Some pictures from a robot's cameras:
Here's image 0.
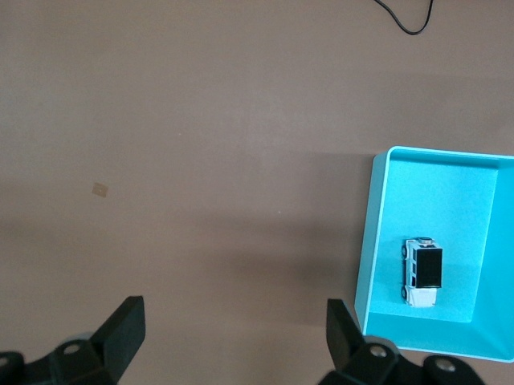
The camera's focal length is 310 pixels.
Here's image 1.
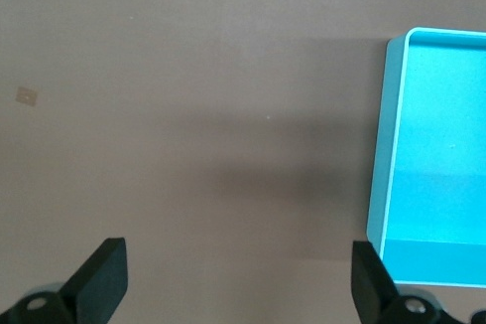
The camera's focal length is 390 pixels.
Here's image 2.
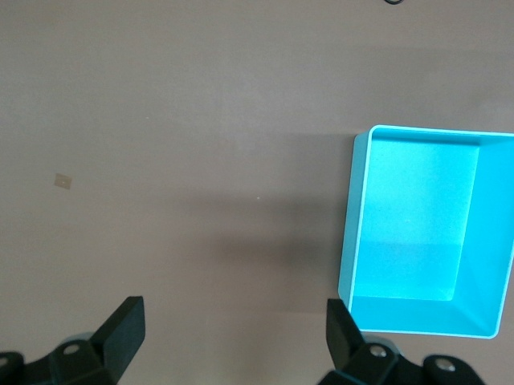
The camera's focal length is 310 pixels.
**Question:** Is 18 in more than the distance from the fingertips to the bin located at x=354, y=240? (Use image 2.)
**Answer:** yes

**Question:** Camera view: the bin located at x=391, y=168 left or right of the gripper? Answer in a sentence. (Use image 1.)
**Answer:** Pretty sure it's right.

